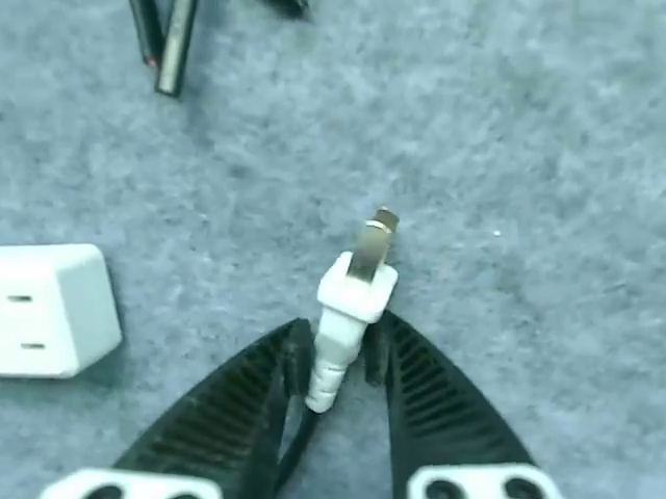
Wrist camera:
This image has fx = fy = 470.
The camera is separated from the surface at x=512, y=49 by 112 mm.
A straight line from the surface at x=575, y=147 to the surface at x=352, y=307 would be 68 mm long.
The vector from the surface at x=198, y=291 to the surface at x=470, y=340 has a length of 81 mm.
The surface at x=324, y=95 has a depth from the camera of 120 mm.
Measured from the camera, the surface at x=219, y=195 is 131 mm away.
